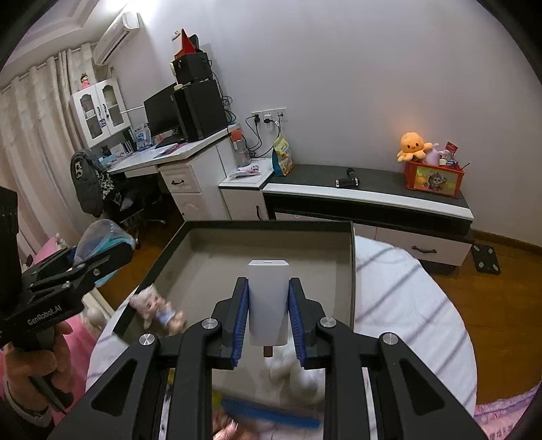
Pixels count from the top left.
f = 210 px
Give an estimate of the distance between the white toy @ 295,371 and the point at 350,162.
Around 127.6 cm.
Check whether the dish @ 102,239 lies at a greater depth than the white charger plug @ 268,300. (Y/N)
Y.
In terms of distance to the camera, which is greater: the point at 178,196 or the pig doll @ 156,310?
The point at 178,196.
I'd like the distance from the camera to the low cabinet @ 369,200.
Around 89.9 cm.
